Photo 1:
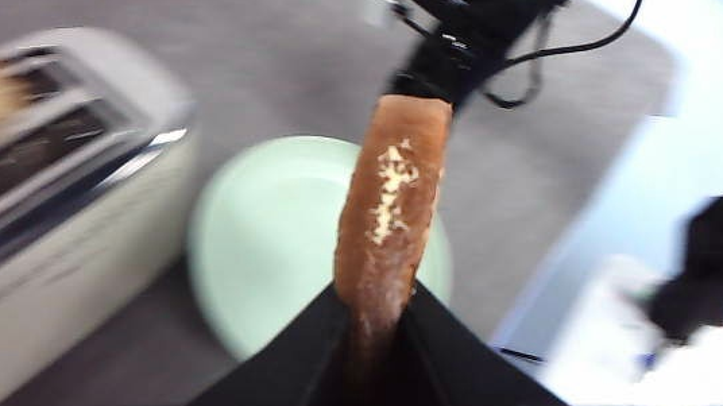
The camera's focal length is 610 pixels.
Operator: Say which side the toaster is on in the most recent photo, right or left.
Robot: left
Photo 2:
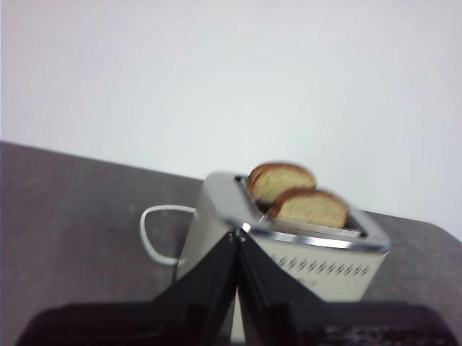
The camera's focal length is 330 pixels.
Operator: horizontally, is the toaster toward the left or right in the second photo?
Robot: right
